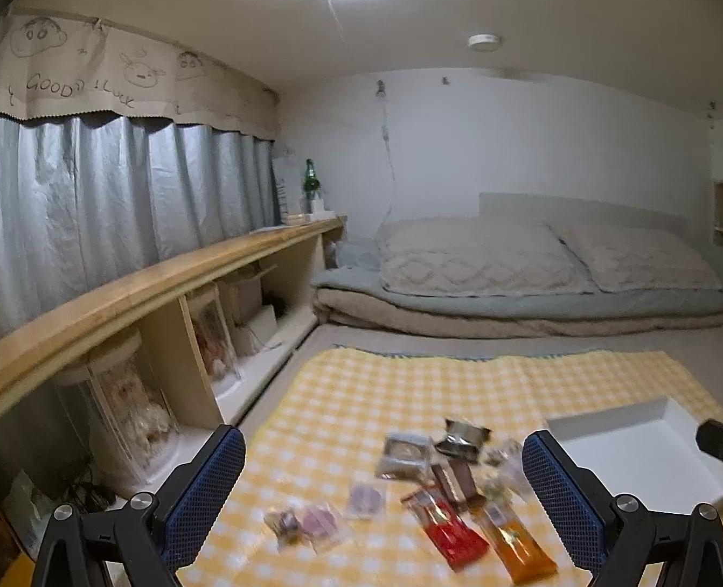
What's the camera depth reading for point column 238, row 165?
121cm
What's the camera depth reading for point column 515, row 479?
42cm
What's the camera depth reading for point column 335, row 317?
113cm
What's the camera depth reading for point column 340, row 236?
149cm
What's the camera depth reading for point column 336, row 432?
55cm
